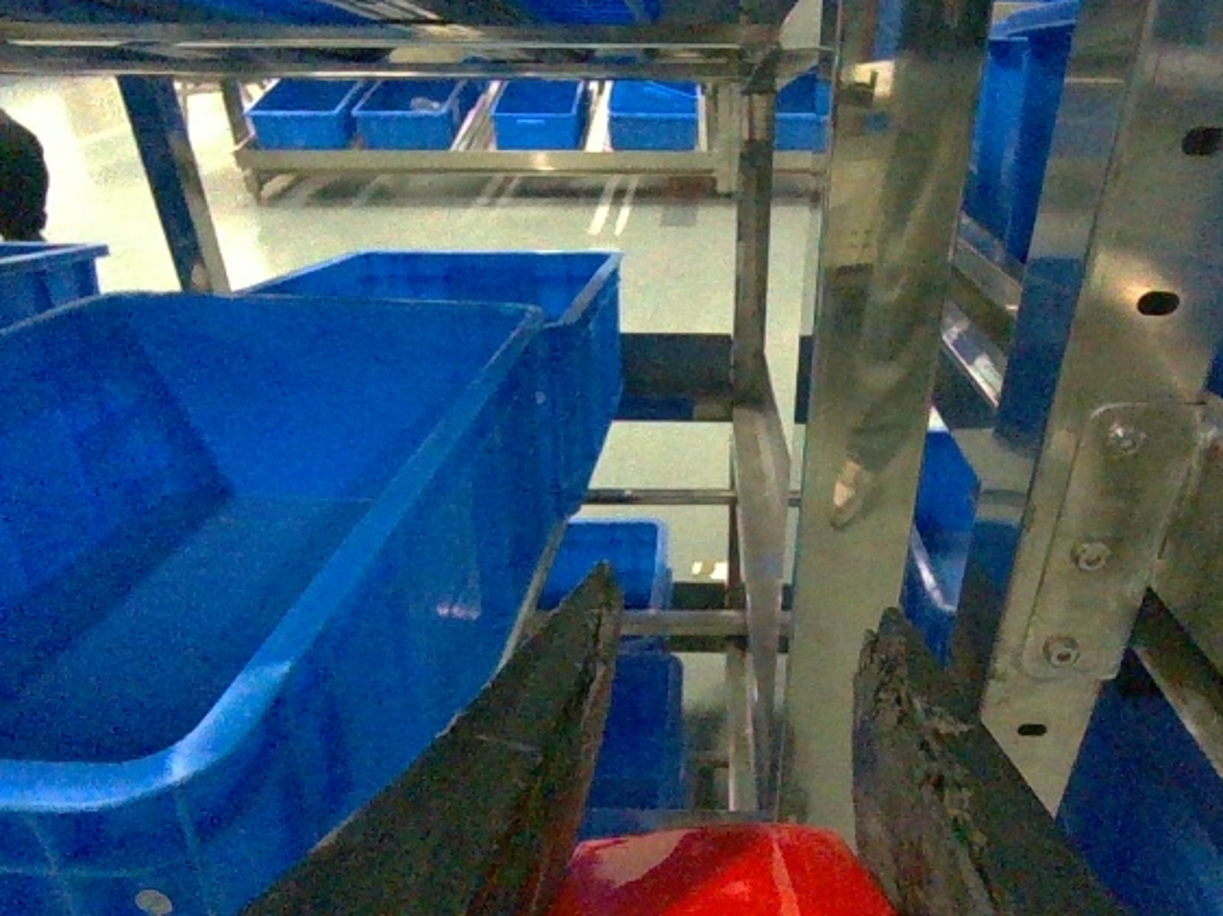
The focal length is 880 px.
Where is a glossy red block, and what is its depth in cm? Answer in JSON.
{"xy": [719, 875], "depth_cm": 7.8}
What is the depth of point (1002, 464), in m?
0.324
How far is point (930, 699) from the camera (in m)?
0.080
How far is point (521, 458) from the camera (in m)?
0.546
